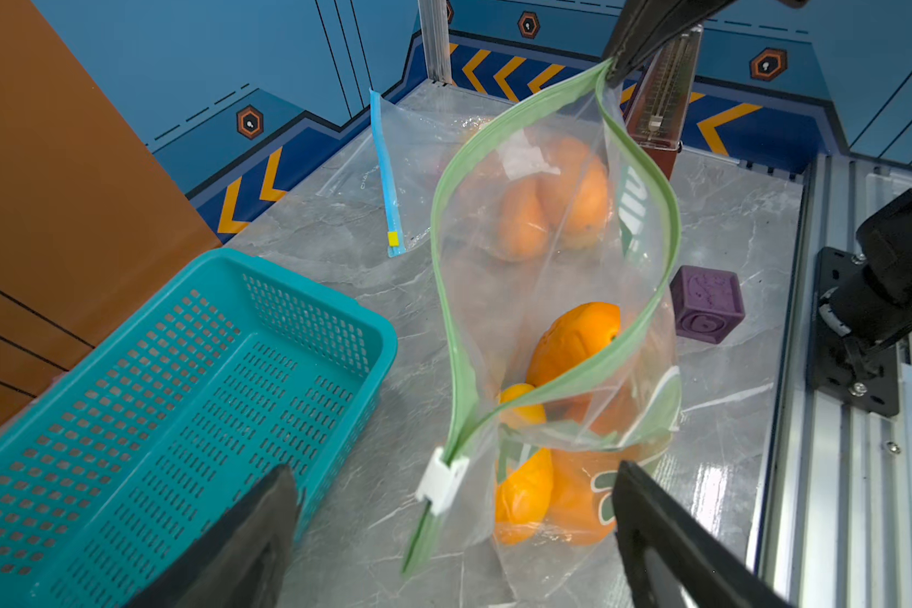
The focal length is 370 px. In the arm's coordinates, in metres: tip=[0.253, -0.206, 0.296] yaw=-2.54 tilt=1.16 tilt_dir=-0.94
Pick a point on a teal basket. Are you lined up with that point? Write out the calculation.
Teal basket: pixel (233, 383)
Going straight down, the gripper lands at: (484, 563)
Error right in the image: about -0.280 m
Error up in the image: about 0.159 m
Image right, in the arm's axes = (cos(yaw), sin(yaw)) = (cos(-2.54), sin(-2.54)) = (-0.824, -0.566)
Image up, in the arm's axes = (-sin(yaw), cos(yaw)) = (0.566, -0.824)
Move = error right * image right + error up * image up = -0.280 * (-0.824, -0.566) + 0.159 * (0.566, -0.824) = (0.321, 0.027) m
Target = tip + move = (0.253, -0.206) + (0.321, 0.027) = (0.574, -0.179) m
Distance to move = sqrt(0.321^2 + 0.027^2) = 0.322 m
Lined up (within 0.02 m)? 0.322 >= 0.02, so no
